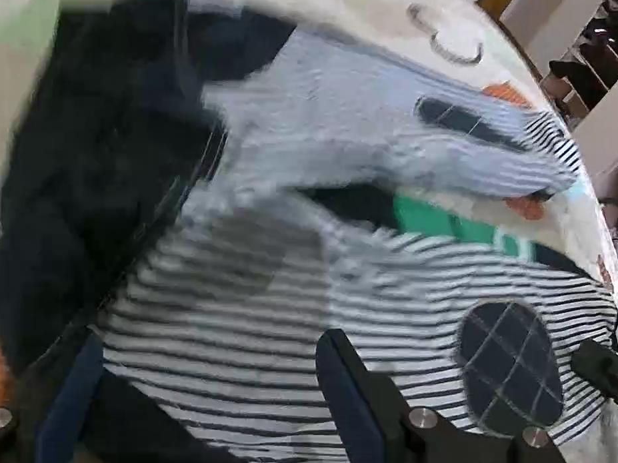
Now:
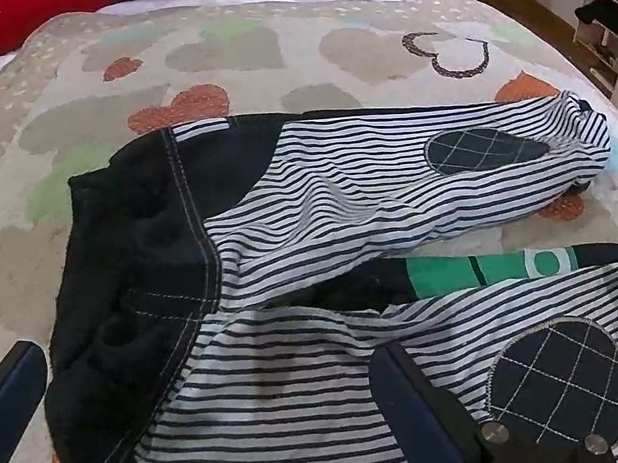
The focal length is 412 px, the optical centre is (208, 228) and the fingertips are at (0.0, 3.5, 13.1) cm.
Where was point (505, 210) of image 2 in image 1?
[485, 184]
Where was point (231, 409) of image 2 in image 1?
[209, 295]
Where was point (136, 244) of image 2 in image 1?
[130, 91]
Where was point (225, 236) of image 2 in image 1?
[225, 111]
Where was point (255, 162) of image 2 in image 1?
[260, 53]
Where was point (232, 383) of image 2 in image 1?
[213, 266]
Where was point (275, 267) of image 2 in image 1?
[274, 157]
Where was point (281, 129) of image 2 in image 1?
[290, 32]
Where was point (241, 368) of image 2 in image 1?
[226, 250]
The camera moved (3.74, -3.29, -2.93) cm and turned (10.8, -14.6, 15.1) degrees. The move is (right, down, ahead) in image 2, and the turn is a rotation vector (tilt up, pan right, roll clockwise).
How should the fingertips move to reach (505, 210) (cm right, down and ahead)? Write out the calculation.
Same point in image 1: (485, 184)
Lens distortion: noticeable, but triangulation still works here
Corrected for the turn = (485, 184) rotated by (-10.8, 14.6, -15.1) degrees = (646, 158)
Disparity in x = 646 - 505 = 141 px
Pixels from centre = 646 - 208 = 438 px
Depth = (focal length * move right - pixels from centre * move ahead) / disparity = (412 * 3.74 - 438 * (-2.93)) / 141 = (1540.88 - (-1283.34)) / 141 = 2824.22 / 141 = 20.0 cm
Right of the camera ~ 17.8 cm
Down from the camera ~ -1.1 cm
Offset = (right, down, depth) - fingertips = (17.8, -1.1, 20.0) - (0.0, 3.5, 13.1) = (17.8, -4.6, 6.9) cm
Is that point where the fingertips would close? no
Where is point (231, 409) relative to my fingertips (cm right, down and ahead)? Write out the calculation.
Same point in image 1: (209, 295)
Lens distortion: noticeable, but triangulation still works here
Corrected for the turn = (209, 295) rotated by (-10.8, 14.6, -15.1) degrees = (349, 365)
Disparity in x = 349 - 231 = 118 px
Pixels from centre = 349 - 208 = 141 px
Depth = (focal length * move right - pixels from centre * move ahead) / disparity = (412 * 3.74 - 141 * (-2.93)) / 118 = (1540.88 - (-413.13)) / 118 = 1954.01 / 118 = 16.6 cm
Right of the camera ~ 1.0 cm
Down from the camera ~ 7.8 cm
Offset = (right, down, depth) - fingertips = (1.0, 7.8, 16.6) - (0.0, 3.5, 13.1) = (1.0, 4.3, 3.5) cm
Is that point where the fingertips would close? no
